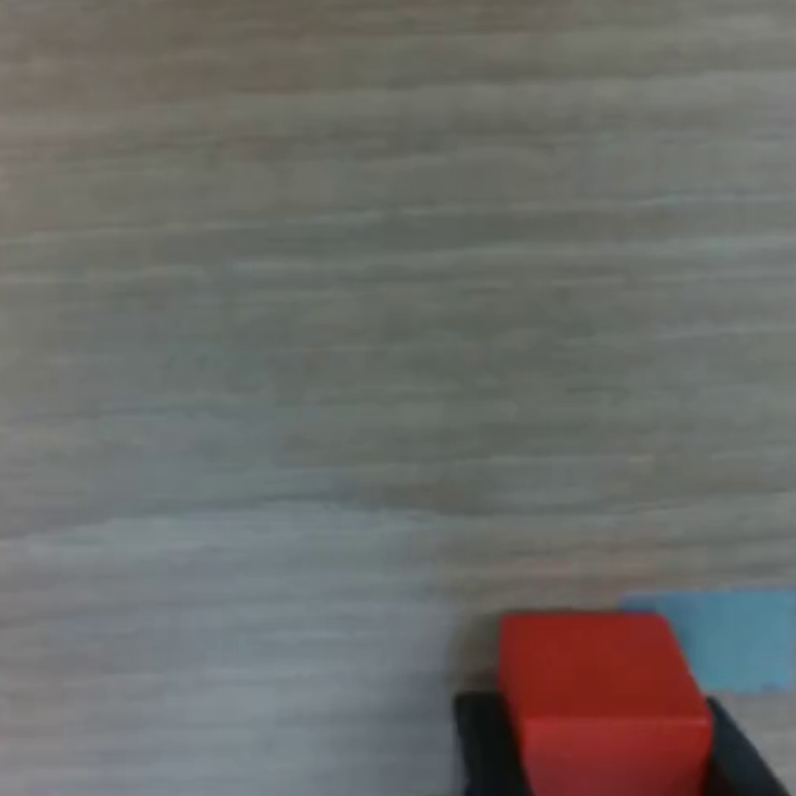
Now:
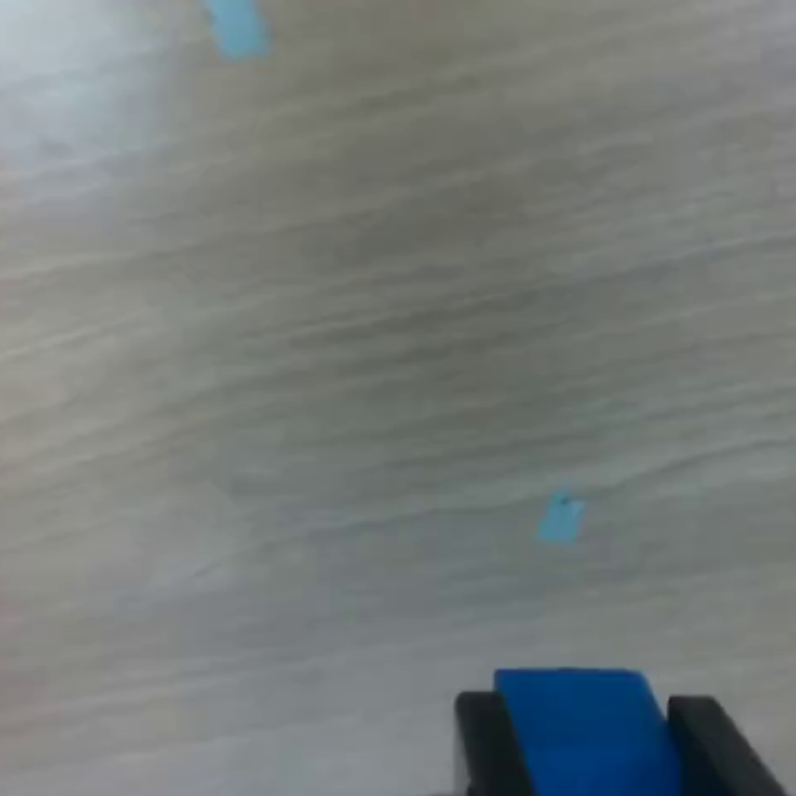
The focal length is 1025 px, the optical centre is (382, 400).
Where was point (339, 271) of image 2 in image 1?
out of view
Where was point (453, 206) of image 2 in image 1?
out of view
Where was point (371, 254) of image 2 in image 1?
out of view
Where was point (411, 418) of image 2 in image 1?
out of view
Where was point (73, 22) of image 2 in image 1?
out of view
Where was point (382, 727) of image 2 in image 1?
out of view
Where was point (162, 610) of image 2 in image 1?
out of view
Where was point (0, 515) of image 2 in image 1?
out of view
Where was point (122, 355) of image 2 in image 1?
out of view
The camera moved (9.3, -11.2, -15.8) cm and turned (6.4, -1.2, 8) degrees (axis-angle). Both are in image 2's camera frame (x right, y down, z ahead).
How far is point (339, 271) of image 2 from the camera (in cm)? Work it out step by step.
In image 1: out of view, so can't triangulate
Depth ≈ 25.9 cm
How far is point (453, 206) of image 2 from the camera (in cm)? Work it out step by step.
In image 1: out of view, so can't triangulate
Depth ≈ 25.3 cm
